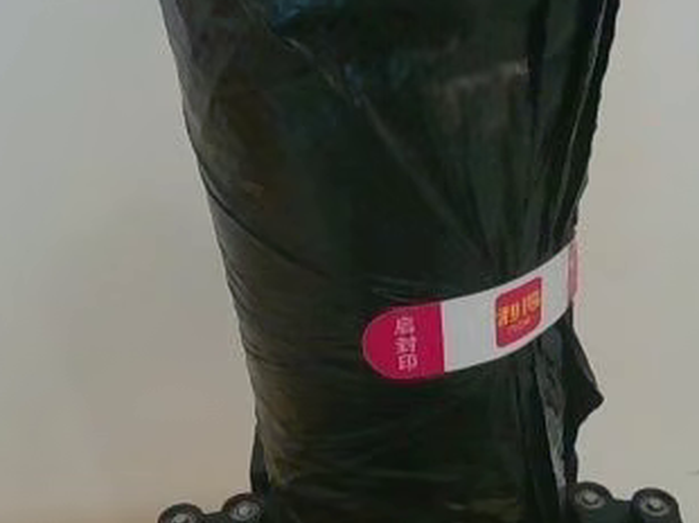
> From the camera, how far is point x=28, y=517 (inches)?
11.4 inches
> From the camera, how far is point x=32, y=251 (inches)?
9.4 inches
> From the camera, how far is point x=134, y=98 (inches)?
8.7 inches
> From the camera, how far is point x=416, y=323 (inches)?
4.0 inches
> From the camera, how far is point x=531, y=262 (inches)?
4.0 inches
